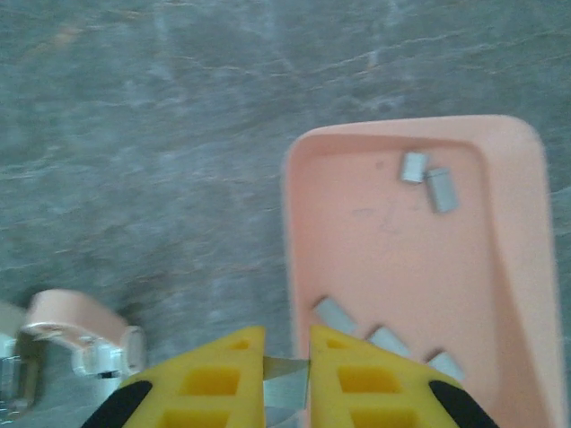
Prompt: How far back from the lens is the spot at x=164, y=59?
Response: It's 8.7 inches away.

Prompt: what depth is the spot at x=379, y=258 at
Response: Estimated at 8.5 inches.

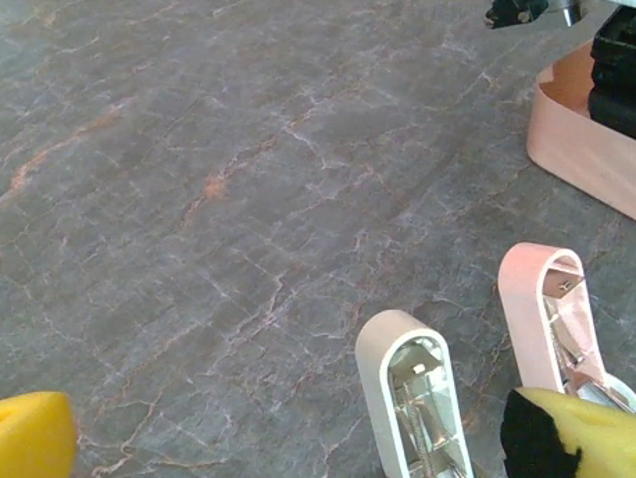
Prompt: How far back from the lens is the spot at x=358, y=350?
Response: It's 6.3 inches away.

Prompt: what depth is the spot at x=367, y=63 at
Response: Estimated at 14.8 inches.

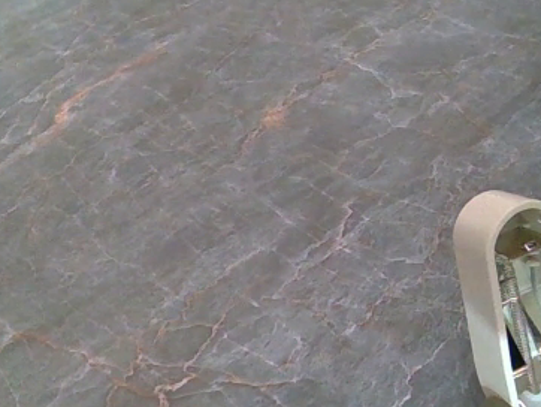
Prompt: How far back from the lens is the spot at x=211, y=2?
Response: It's 15.4 inches away.

Prompt: what depth is the spot at x=474, y=51 at
Response: Estimated at 12.6 inches.

